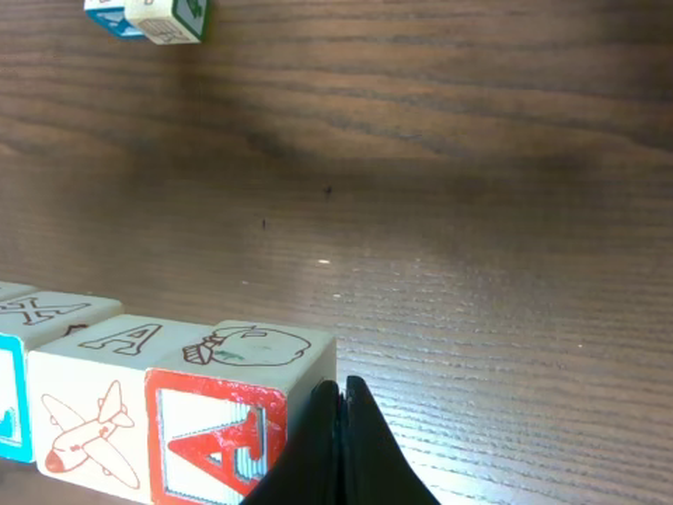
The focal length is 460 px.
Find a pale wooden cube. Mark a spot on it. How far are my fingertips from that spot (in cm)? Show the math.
Where the fingertips would meet: pixel (327, 417), depth ≈ 9.5 cm
Pale wooden cube: pixel (230, 385), depth ≈ 7.9 cm
Forward = object depth - fingertip depth = 7.9 - 9.5 = -1.6 cm
Right of the fingertips ≈ -1.7 cm
Down from the fingertips ≈ -1.1 cm
Straight-line distance = sqrt(forward^2 + right^2 + down^2) = sqrt((-1.6)^2 + (-1.7)^2 + (-1.1)^2) = 2.6 cm
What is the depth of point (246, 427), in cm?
8.0
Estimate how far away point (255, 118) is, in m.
0.241
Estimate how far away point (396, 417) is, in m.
0.206
